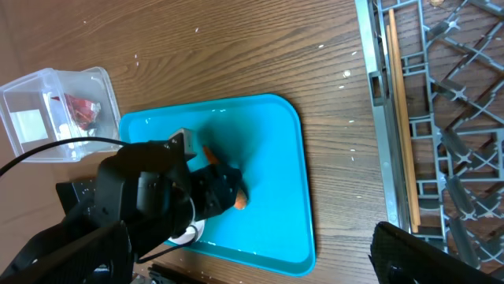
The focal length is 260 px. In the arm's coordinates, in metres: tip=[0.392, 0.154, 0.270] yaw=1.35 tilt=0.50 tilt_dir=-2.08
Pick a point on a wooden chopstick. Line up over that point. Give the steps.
Wooden chopstick: pixel (402, 106)
Going straight down, the gripper lands at: (351, 113)
Error right in the picture ≈ 0.054 m
Error up in the picture ≈ 0.019 m
Picture right, in the arm's axes = (cos(yaw), sin(yaw)) = (cos(1.35), sin(1.35)) = (0.219, 0.976)
Picture up, in the arm's axes = (-sin(yaw), cos(yaw)) = (-0.976, 0.219)
Move = error right × picture right + error up × picture up = 0.054 × (0.219, 0.976) + 0.019 × (-0.976, 0.219) = (-0.007, 0.057) m
Target = tip + move = (0.392, 0.154) + (-0.007, 0.057) = (0.385, 0.211) m
Distance to move = √((-0.007)² + 0.057²) = 0.057 m
Lined up already (within 0.02 m)? 0.057 ≥ 0.02, so no
